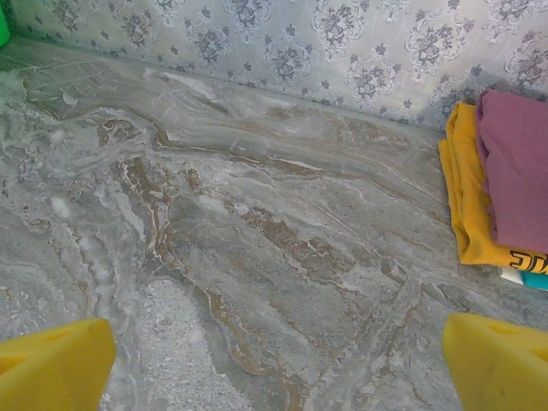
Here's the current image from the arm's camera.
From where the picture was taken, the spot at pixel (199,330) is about 0.282 m away.
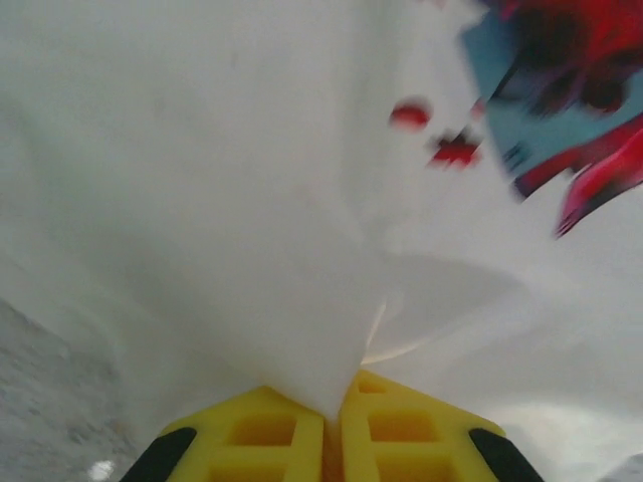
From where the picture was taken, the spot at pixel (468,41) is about 0.154 m away.
